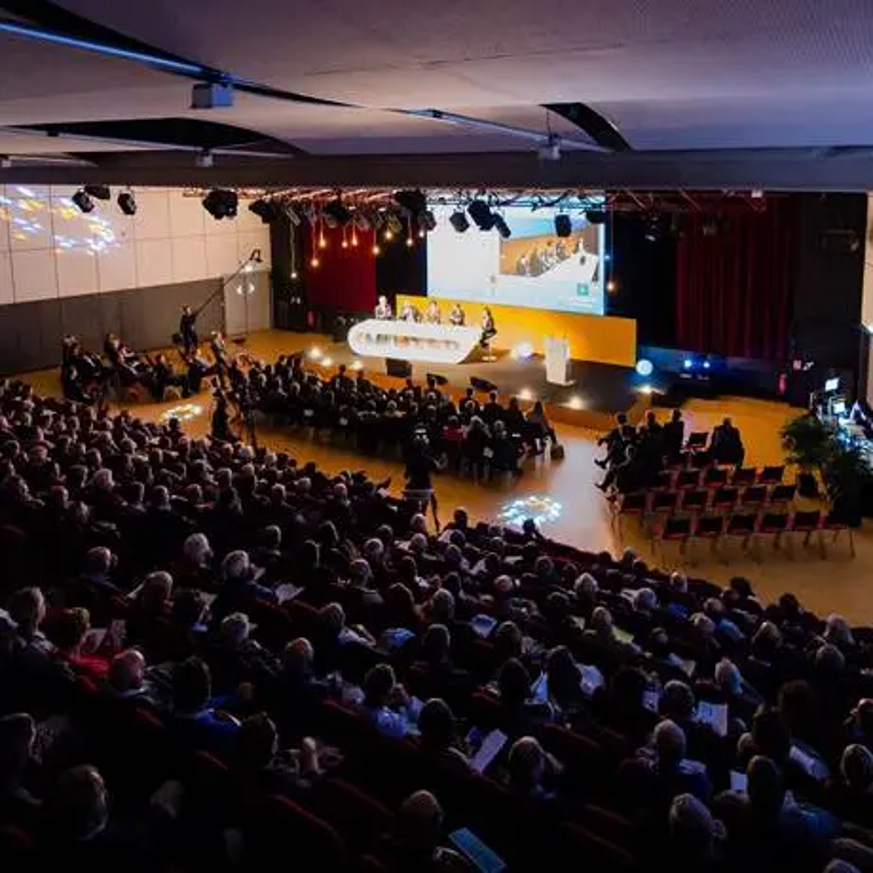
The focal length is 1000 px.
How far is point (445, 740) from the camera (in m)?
5.00
